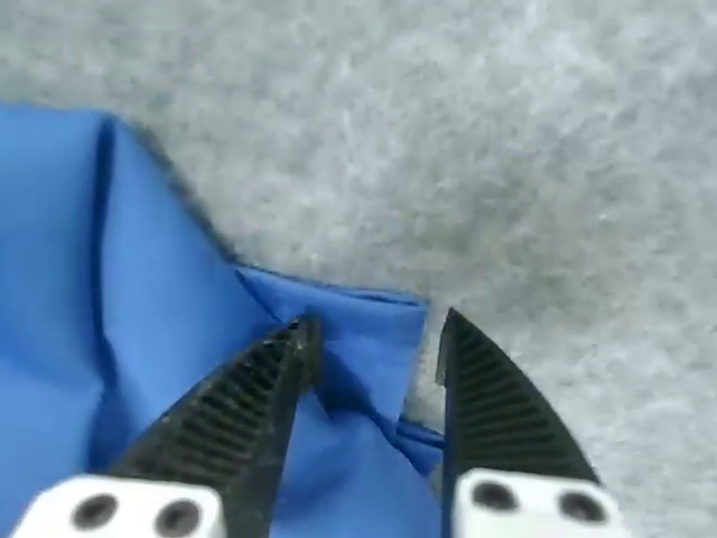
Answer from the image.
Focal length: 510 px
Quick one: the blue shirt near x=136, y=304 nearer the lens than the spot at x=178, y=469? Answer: nope
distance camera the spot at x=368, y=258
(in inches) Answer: 4.7in
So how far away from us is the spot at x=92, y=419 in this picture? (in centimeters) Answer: 13.1cm
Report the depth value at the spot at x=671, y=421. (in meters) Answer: 0.149m
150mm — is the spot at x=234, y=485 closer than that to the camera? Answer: yep
